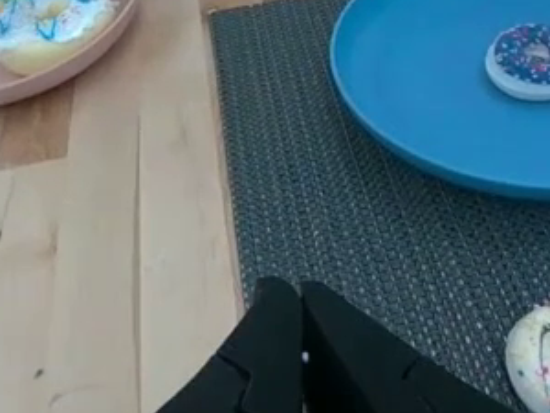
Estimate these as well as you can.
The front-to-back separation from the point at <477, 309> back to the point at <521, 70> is six centimetres.
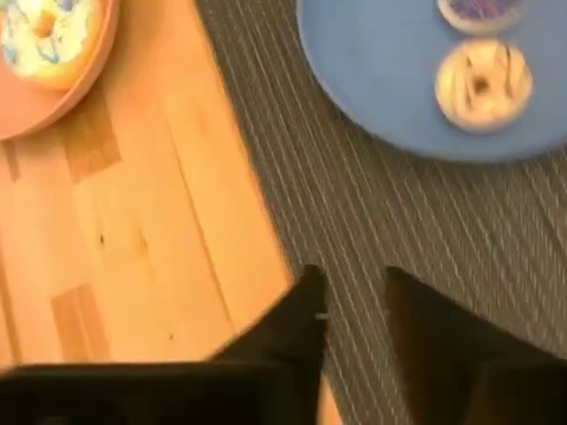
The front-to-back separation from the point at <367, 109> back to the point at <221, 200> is five centimetres.
